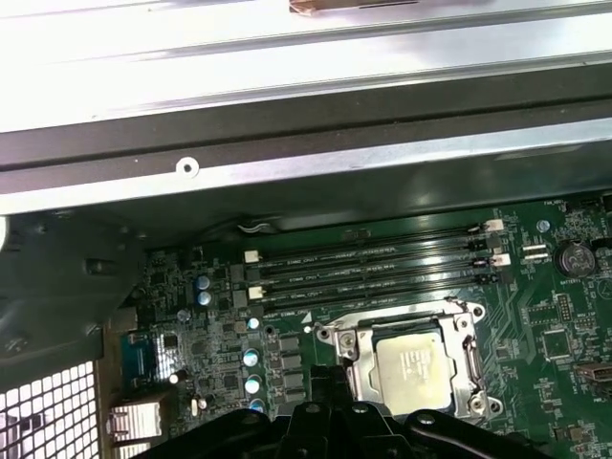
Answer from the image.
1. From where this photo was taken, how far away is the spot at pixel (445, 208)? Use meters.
0.233 meters
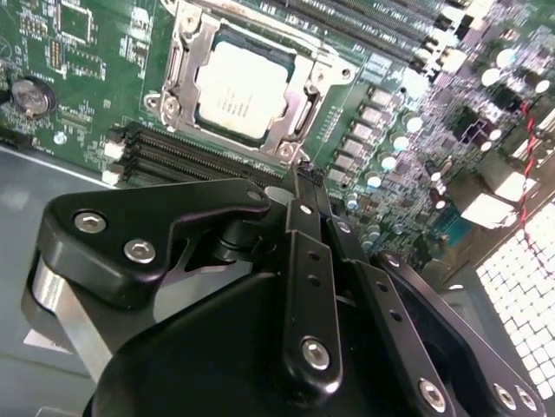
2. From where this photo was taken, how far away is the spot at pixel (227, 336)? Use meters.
0.067 meters
